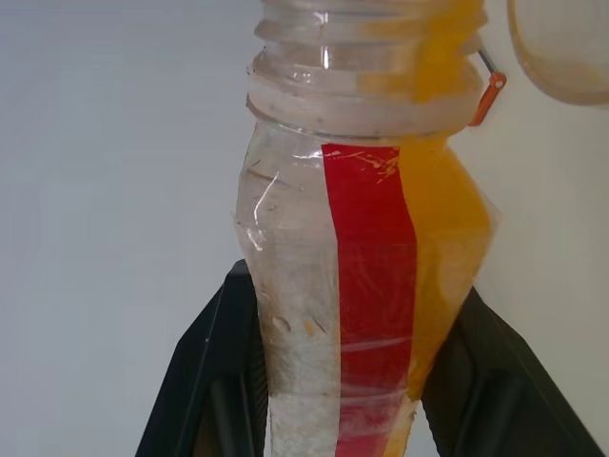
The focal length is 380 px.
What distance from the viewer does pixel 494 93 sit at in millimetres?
391

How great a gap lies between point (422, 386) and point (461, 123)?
50 millimetres

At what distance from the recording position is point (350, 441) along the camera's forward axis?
0.265ft

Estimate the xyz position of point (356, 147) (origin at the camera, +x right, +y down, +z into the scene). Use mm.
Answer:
(8, -14, 61)

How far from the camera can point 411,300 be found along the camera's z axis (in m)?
0.060

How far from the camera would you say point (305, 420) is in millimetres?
78

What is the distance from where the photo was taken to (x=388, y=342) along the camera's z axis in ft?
0.209

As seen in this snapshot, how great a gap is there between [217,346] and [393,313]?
0.099ft

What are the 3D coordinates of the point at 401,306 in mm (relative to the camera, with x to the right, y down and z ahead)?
(15, 12, 61)

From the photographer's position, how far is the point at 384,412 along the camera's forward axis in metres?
0.075

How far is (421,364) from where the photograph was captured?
0.068 meters

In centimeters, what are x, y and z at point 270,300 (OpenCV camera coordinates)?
(-0.6, 1.2, 6.5)

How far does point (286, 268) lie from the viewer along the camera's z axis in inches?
2.41

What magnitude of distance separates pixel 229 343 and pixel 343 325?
20 mm

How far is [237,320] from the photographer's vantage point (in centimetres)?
6.7
